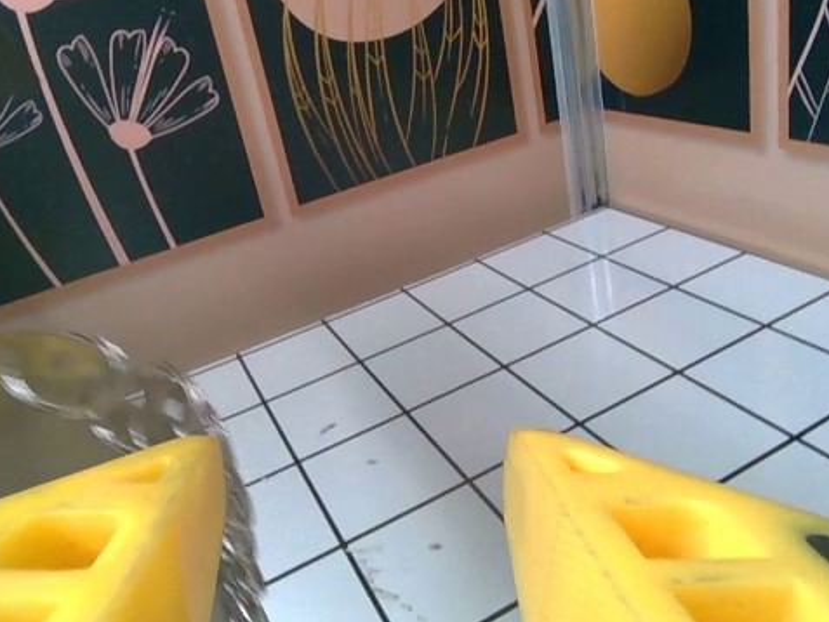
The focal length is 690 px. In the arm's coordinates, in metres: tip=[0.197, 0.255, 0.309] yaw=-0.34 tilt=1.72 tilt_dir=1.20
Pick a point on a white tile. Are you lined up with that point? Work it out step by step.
White tile: pixel (435, 565)
Going straight down, the gripper lands: below the image
Gap right in the image ≈ -0.005 m
Gap up in the image ≈ 0.268 m
Image right, in the arm's axes = (cos(yaw), sin(yaw)) = (cos(-0.34), sin(-0.34)) = (0.943, -0.333)
Image up, in the arm's axes = (-sin(yaw), cos(yaw)) = (0.333, 0.943)
Move = gap right × image right + gap up × image up = -0.005 × (0.943, -0.333) + 0.268 × (0.333, 0.943) = (0.085, 0.254) m
New position = tip + move = (0.197, 0.255) + (0.085, 0.254) = (0.282, 0.509) m
Distance to move = √(0.085² + 0.254²) = 0.268 m
Lined up (within 0.02 m)? 0.268 ≥ 0.02, so no
